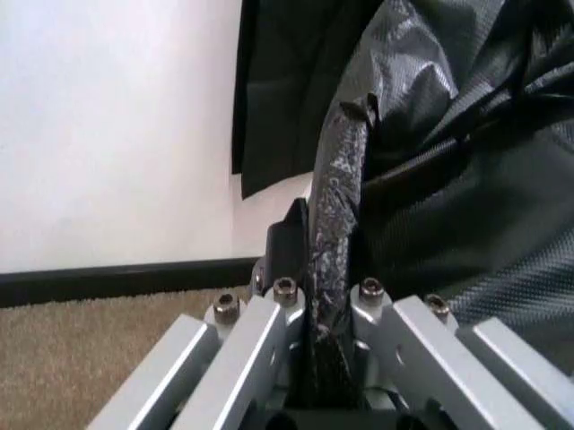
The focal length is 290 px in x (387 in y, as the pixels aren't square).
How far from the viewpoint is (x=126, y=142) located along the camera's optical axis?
0.340 m

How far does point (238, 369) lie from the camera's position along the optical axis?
0.066m

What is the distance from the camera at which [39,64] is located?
0.901 feet

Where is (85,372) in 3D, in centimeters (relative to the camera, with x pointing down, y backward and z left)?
(15.9, -39.2, 27.6)

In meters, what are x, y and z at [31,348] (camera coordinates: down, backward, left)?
(0.134, -0.388, 0.346)

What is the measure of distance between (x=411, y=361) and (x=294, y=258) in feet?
0.156

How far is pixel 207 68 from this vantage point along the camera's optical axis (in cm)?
32.5

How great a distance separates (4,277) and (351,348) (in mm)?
495

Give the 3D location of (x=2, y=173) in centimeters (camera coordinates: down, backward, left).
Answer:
(-3.6, -31.5, 31.4)

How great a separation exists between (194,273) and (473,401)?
18.73 inches

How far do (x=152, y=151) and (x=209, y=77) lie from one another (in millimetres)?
101

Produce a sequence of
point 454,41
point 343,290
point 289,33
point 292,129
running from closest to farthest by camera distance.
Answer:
point 343,290 → point 454,41 → point 289,33 → point 292,129

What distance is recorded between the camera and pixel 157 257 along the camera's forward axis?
0.452 metres

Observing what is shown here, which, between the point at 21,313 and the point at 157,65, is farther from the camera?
the point at 21,313

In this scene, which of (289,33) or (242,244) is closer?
(289,33)

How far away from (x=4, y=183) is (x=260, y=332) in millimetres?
400

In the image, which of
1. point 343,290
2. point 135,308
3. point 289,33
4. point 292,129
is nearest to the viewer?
point 343,290

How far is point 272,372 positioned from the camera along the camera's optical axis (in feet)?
0.265

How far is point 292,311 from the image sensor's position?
0.299 ft

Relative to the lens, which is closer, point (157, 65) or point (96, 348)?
point (157, 65)

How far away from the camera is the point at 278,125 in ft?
1.125

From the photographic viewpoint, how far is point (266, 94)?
1.032 feet

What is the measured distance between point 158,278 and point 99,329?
3.81 inches
